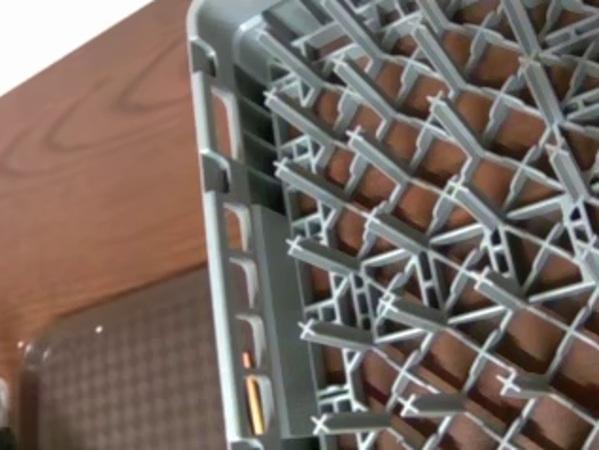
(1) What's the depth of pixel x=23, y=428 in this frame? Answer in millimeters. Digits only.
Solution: 599
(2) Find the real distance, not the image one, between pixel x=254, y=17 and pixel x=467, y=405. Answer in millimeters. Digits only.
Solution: 327
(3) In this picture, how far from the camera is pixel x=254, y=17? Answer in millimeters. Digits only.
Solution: 486
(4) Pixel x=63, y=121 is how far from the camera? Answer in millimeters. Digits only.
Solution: 695
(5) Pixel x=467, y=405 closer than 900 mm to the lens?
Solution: yes
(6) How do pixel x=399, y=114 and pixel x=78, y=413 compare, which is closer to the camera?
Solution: pixel x=399, y=114
